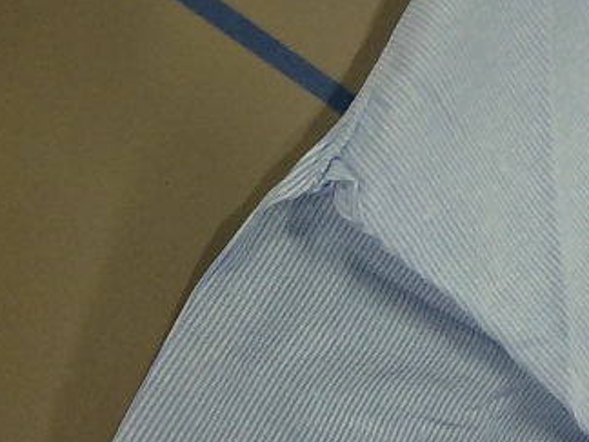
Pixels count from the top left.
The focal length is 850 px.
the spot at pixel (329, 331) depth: 33 cm.
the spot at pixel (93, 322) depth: 31 cm.
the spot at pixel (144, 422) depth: 31 cm.
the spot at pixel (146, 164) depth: 31 cm.
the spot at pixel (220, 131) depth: 32 cm.
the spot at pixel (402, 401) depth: 34 cm.
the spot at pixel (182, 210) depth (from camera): 32 cm.
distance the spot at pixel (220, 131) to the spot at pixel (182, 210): 3 cm.
